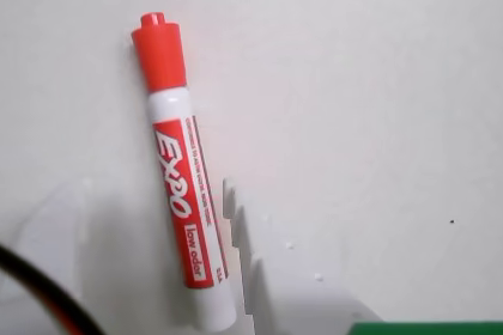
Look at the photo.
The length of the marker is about 5 inches.
